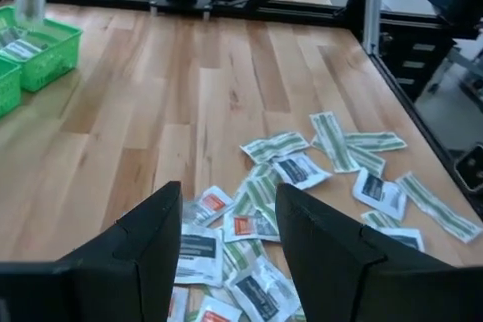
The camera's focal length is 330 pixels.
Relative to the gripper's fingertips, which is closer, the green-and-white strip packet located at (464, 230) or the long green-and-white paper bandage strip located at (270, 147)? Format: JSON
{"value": "long green-and-white paper bandage strip"}
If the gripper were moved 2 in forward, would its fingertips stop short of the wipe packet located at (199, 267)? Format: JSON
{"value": true}
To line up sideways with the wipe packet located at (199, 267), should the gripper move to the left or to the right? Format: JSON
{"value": "left"}
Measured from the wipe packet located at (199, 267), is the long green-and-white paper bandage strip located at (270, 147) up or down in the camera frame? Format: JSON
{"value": "up"}
